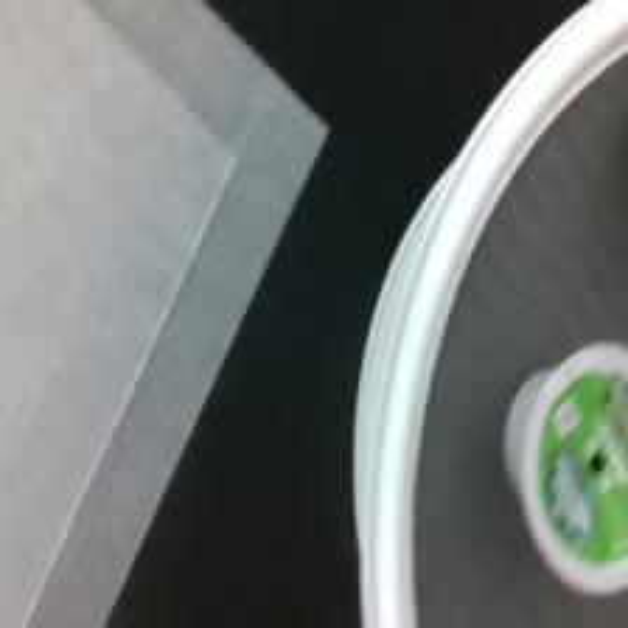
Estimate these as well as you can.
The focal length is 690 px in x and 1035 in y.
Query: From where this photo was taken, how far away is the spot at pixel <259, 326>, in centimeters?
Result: approx. 44.1cm
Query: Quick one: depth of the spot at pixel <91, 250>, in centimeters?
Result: approx. 44.4cm
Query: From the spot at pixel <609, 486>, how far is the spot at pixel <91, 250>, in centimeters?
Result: approx. 33.2cm
